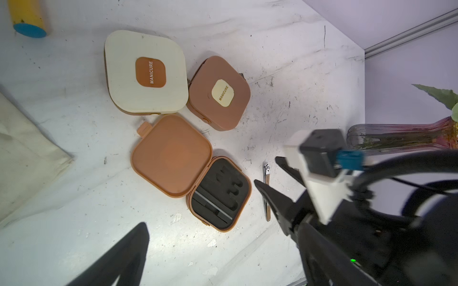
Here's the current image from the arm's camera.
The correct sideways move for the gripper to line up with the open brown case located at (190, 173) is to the left.
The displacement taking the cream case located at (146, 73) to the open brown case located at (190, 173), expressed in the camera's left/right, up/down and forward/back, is 55 millimetres to the right, 143 millimetres down and 40 millimetres forward.
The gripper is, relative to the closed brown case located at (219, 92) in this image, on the right.
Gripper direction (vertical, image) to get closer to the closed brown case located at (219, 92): up.
